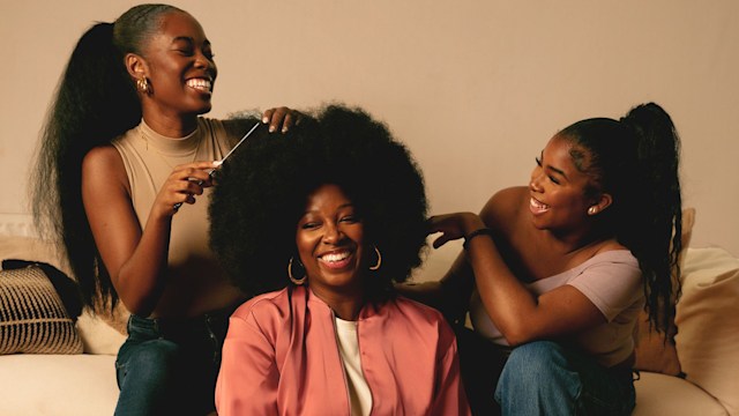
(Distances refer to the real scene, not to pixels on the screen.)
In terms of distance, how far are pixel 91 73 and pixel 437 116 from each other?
3.79 feet

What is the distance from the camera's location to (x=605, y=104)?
2.48 meters

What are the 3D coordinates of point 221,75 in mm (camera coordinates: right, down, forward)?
(-514, -458, 2596)

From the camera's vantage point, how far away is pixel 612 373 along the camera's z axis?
65.7 inches

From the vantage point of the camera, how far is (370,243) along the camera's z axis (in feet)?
4.93

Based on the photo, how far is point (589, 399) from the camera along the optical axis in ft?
4.96

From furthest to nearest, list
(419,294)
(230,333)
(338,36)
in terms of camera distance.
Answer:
(338,36) > (419,294) > (230,333)

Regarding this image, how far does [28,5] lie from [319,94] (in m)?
1.13

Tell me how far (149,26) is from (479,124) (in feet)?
3.90

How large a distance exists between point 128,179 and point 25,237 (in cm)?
89

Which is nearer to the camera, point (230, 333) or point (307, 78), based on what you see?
point (230, 333)

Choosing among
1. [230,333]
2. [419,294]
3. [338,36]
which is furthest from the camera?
[338,36]

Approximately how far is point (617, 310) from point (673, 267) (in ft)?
1.99

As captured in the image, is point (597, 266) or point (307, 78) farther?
point (307, 78)

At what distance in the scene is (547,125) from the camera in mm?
2494

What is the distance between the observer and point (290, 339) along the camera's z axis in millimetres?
1425

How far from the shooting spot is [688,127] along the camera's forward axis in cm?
249

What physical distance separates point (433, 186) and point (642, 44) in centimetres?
83

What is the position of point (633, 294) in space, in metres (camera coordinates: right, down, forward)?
(0.56, 0.18, 1.59)

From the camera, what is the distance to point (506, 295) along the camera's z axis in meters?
1.52

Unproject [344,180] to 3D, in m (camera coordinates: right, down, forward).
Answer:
(-0.05, -0.05, 1.48)

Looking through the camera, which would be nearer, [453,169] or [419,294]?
[419,294]

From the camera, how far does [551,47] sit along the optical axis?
97.0 inches
